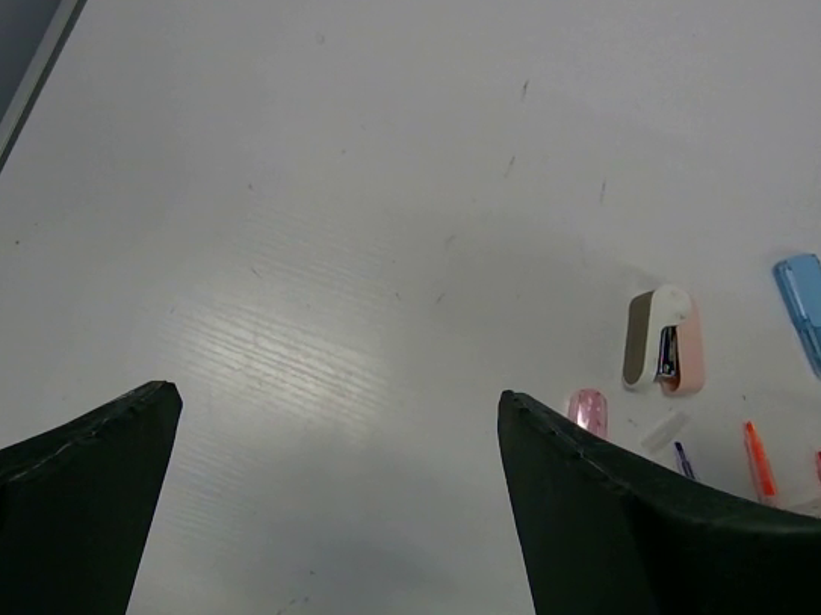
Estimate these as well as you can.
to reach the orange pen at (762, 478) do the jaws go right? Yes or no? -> yes
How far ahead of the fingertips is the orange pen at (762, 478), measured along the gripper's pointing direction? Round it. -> 0.08 meters
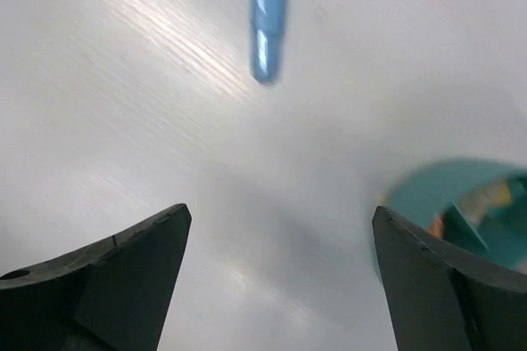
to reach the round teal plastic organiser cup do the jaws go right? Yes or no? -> yes
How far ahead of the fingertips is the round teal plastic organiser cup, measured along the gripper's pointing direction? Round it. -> 0.03 meters
